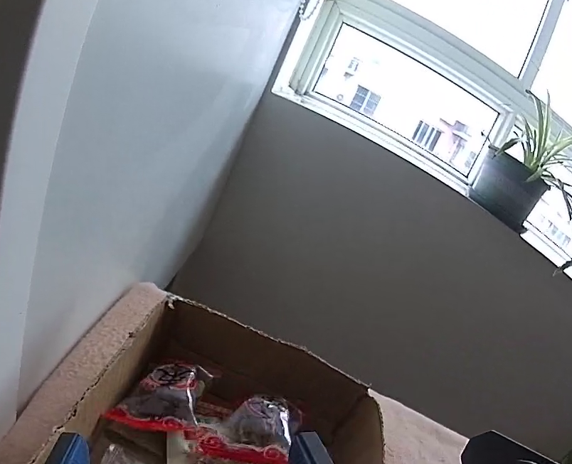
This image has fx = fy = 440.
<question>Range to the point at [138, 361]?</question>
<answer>About 25.3 centimetres from the camera.</answer>
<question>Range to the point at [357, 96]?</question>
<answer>About 145.9 centimetres from the camera.</answer>
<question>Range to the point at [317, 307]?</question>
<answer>About 83.5 centimetres from the camera.</answer>
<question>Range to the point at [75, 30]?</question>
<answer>About 12.7 centimetres from the camera.</answer>
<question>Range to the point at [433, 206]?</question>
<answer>About 76.7 centimetres from the camera.</answer>
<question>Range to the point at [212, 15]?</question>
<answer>About 29.1 centimetres from the camera.</answer>
